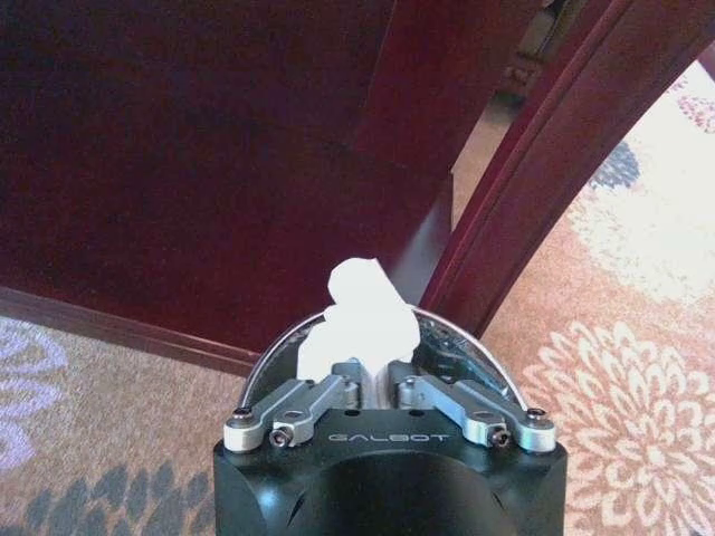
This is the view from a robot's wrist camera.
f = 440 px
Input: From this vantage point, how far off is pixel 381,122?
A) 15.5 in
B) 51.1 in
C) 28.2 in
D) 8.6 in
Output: C
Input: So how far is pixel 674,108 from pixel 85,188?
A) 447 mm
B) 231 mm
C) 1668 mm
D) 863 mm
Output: C
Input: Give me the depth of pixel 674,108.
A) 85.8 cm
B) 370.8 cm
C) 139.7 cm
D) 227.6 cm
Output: C
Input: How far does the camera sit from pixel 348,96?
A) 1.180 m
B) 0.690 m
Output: B
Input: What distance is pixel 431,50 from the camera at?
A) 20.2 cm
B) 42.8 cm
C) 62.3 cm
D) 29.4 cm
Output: C
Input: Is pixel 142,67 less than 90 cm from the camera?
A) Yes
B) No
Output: A
